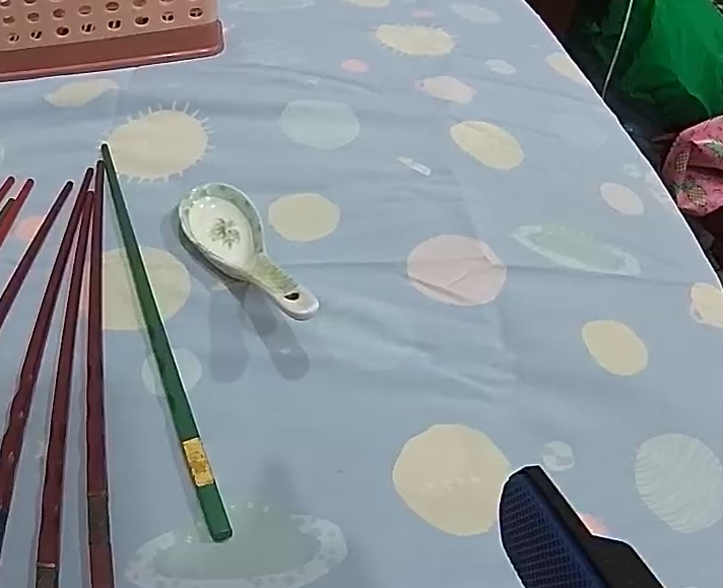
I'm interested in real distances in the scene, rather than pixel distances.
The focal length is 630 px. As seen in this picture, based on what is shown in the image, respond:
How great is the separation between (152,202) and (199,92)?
0.105m

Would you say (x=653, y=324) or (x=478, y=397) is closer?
(x=478, y=397)

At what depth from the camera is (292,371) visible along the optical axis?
0.833 ft

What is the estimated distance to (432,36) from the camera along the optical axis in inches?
18.87

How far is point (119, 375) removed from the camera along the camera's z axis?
241 mm

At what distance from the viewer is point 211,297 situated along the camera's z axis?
0.275 metres

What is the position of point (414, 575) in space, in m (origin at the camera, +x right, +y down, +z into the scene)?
(0.021, 0.097, 0.204)

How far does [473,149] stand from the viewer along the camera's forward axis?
37.3 centimetres

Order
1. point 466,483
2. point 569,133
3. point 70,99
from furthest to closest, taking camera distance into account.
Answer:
point 569,133, point 70,99, point 466,483

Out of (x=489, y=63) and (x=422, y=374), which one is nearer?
(x=422, y=374)

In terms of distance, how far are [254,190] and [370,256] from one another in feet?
0.242

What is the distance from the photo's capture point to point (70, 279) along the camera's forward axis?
0.889 ft

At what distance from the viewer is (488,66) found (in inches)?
17.97

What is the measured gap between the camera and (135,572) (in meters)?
0.189

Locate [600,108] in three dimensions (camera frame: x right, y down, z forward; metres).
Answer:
(0.188, -0.140, 0.446)

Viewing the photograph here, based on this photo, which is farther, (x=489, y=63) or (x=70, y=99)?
(x=489, y=63)

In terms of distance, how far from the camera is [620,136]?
42.2 centimetres

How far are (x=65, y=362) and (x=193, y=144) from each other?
0.159 meters

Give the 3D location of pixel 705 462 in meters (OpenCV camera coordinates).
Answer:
(0.159, 0.073, 0.248)

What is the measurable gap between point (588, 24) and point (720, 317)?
0.791 meters

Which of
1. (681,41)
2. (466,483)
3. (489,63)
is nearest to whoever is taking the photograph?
(466,483)

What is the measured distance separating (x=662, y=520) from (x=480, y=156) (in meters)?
0.229

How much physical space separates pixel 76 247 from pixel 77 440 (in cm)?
10.9
